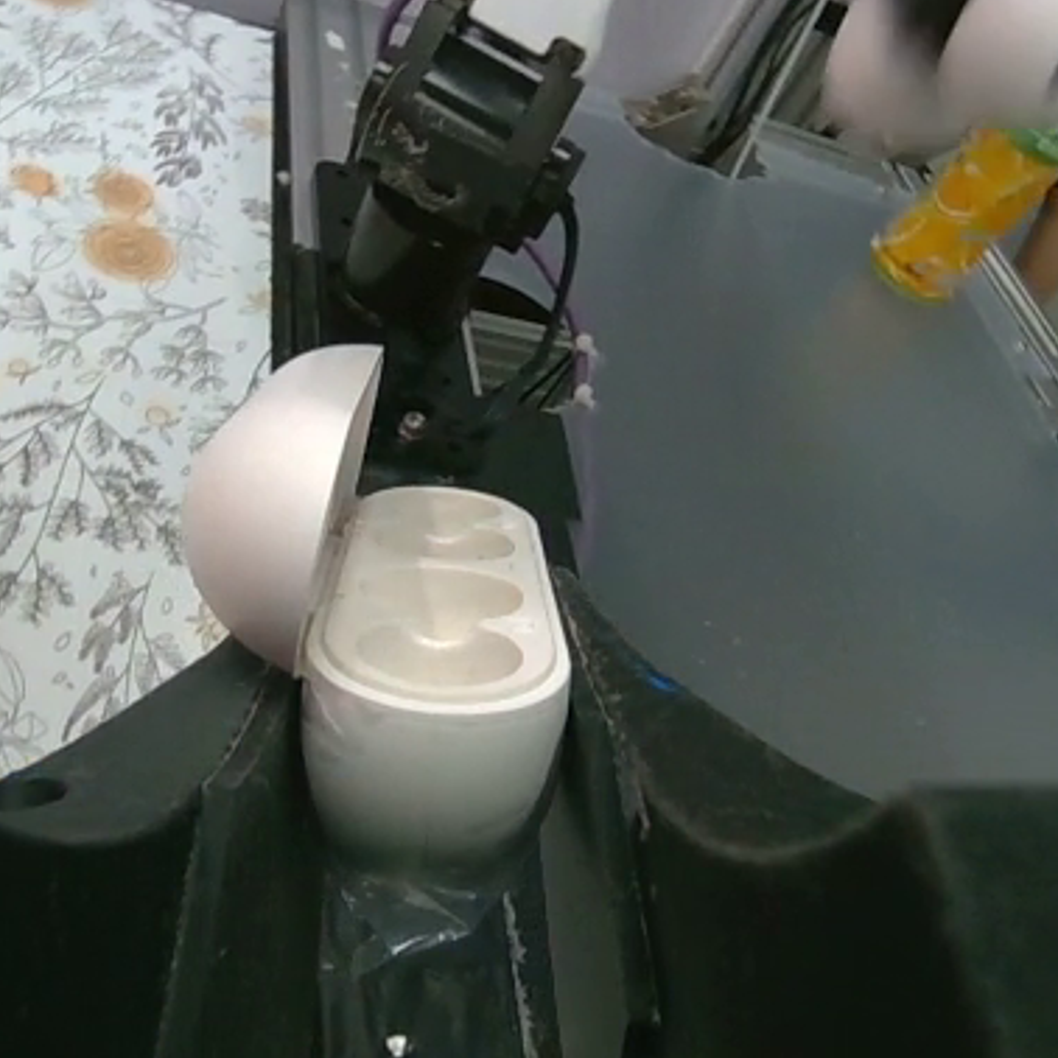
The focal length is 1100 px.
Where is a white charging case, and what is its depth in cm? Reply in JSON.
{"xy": [407, 597], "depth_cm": 10.3}
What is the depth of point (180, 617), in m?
0.374
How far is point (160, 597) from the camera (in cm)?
37.6
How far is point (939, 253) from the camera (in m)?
0.718
